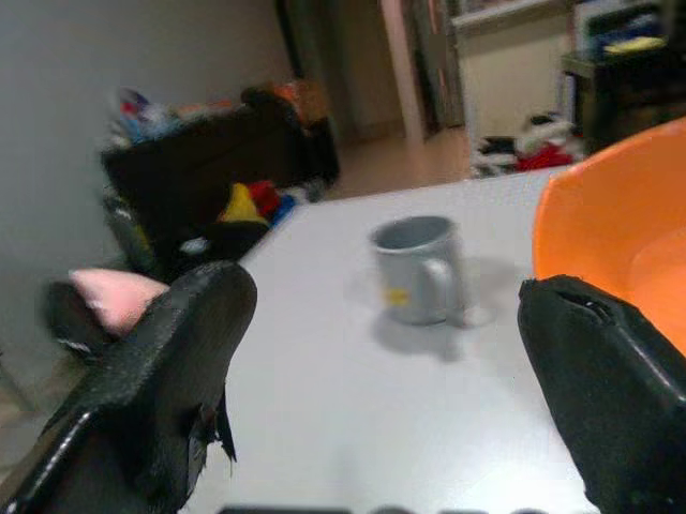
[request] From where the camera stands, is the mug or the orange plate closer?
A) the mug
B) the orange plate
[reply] B) the orange plate
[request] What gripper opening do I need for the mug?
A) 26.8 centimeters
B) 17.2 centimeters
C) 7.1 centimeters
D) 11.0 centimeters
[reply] C) 7.1 centimeters
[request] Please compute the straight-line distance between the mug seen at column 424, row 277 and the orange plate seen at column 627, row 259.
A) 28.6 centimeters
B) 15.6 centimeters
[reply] B) 15.6 centimeters
